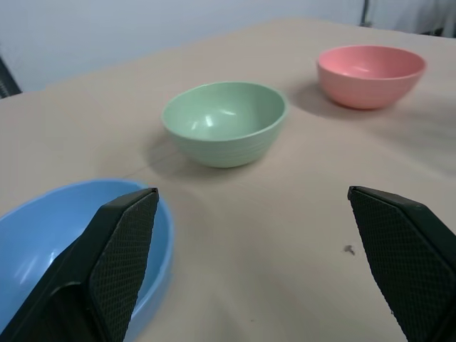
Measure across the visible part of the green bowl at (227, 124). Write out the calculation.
Real span ~ 12.2 cm
Opposite edges: (164, 124), (281, 124)
Span in pixels = 281 - 164 = 117 px
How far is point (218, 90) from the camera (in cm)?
36.4
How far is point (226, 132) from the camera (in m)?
0.351
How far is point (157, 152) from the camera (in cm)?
35.0
